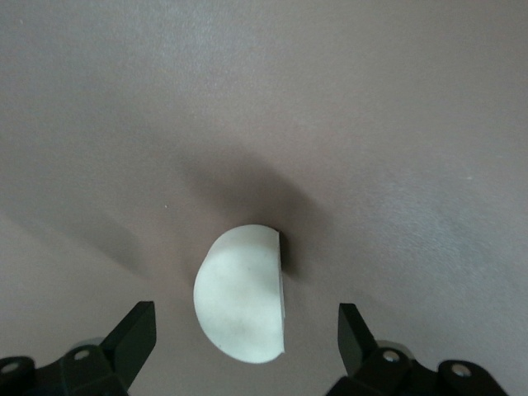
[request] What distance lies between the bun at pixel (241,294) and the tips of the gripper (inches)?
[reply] 1.0 in
